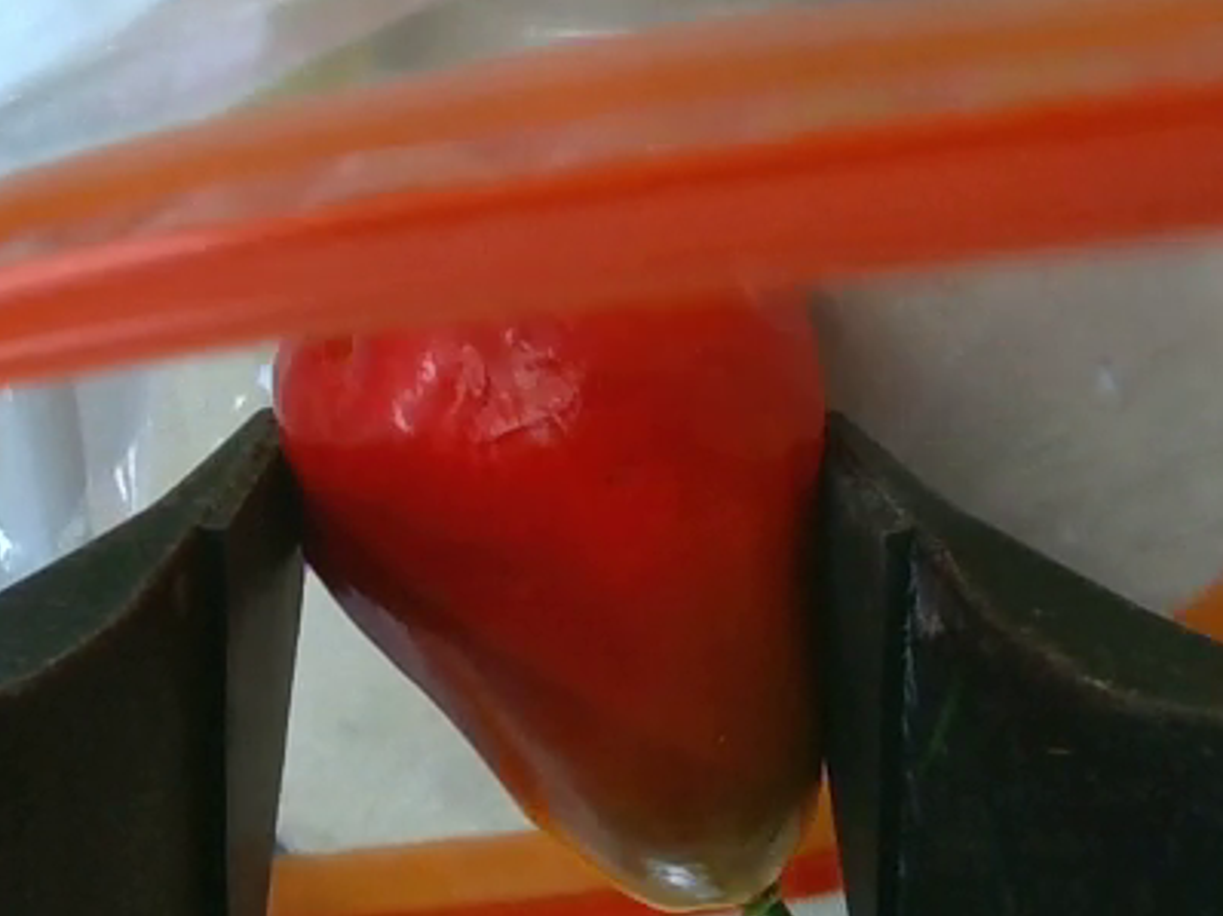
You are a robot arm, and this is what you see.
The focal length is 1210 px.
Operator: Would a 0.03 metres slot accommodate the fruit seen at (559, 503) widthwise?
1: Yes
2: No
Robot: 2: No
